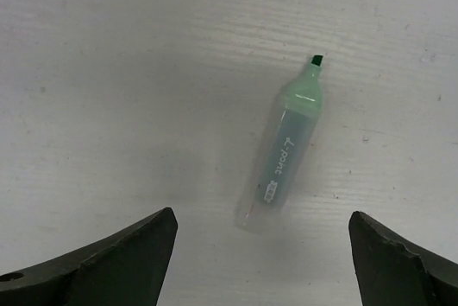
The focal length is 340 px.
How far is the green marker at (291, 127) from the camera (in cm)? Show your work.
True span ≈ 9.4 cm
Edges: (264, 211), (316, 55)
Span in pixels = √((316 - 264)² + (211 - 55)²) = 164 px
Distance from the camera = focal length · true span / span in pixels = 340 · 9.4 / 164 = 19.5 cm
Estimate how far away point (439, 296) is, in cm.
7.0
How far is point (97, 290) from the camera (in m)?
0.09
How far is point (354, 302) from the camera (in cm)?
23.1
